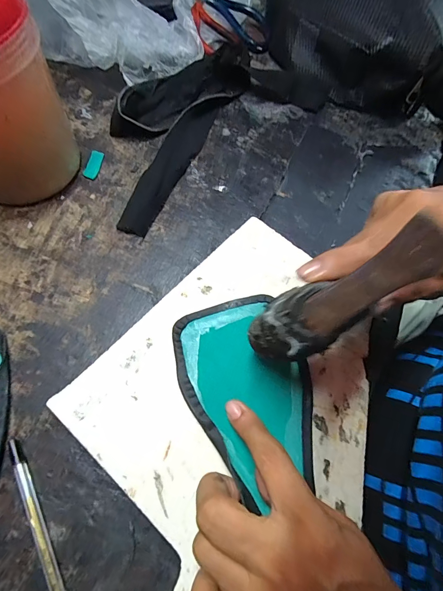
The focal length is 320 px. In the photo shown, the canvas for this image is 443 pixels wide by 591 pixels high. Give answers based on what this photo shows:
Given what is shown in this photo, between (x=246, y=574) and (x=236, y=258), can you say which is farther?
(x=236, y=258)

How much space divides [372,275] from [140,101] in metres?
0.33

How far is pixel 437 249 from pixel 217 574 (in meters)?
0.18

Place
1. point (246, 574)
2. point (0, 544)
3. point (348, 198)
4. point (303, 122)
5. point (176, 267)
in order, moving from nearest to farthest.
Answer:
point (246, 574)
point (0, 544)
point (176, 267)
point (348, 198)
point (303, 122)

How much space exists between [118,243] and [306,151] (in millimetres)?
228

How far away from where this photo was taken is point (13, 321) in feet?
0.85

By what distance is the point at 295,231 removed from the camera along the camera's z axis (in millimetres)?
312

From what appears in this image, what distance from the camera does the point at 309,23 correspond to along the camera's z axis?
36.3 centimetres

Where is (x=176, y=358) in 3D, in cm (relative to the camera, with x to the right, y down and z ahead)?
(-3.3, 4.5, 22.8)

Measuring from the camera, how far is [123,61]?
1.135 ft

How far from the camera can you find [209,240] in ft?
0.99

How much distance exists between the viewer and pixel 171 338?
234 mm

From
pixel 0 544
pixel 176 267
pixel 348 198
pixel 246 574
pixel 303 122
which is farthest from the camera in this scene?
pixel 303 122

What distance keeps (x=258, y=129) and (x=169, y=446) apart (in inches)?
13.29

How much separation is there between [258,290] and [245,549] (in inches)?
6.56

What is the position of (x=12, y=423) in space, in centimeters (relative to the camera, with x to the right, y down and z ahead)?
(-15.1, 9.3, 22.9)

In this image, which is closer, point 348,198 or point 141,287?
point 141,287

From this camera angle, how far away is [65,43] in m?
0.36

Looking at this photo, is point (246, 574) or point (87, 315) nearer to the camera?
point (246, 574)

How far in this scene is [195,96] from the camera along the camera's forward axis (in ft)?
1.19

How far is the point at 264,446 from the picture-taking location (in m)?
0.18

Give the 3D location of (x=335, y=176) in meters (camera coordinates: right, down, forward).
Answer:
(0.122, -0.128, 0.341)

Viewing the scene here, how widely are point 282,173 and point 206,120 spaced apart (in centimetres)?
11.2
